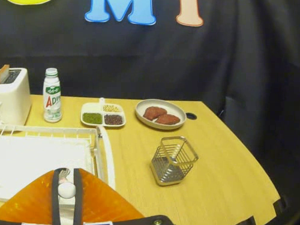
Tell me how far into the scene the shallow dish near <160, 114> sits, measured from the camera. Use a full sentence. In camera coordinates, the shallow dish near <160, 114> has a depth of 75.0 centimetres.
Please report the distance between the lens and the white toaster near <5, 99>. Use a full sentence. The distance from the camera to the white toaster near <5, 99> comes out to 41.1 centimetres.
State how much farther from the camera the plastic bottle near <52, 95> is than the orange plate near <100, 201>. Use a full sentence. The plastic bottle near <52, 95> sits deeper in the scene than the orange plate near <100, 201>, by 42.7 centimetres.
Which sits further from the lens, the small divided tray near <103, 115> or the spot at pixel <159, 150>? Use a full sentence. Of the spot at pixel <159, 150> and the small divided tray near <103, 115>, the one sitting further away is the small divided tray near <103, 115>.
I need to know if the spot at pixel <77, 71> is closer than 200 centimetres to the camera. yes
Of the spot at pixel <194, 145> and the spot at pixel <70, 25>, is the latter farther from the camera? yes
In terms of distance to the camera, which is greater: the spot at pixel <181, 3> or the spot at pixel <183, 194>? Use a full sentence. Of the spot at pixel <181, 3> and the spot at pixel <183, 194>, the one sitting further away is the spot at pixel <181, 3>.
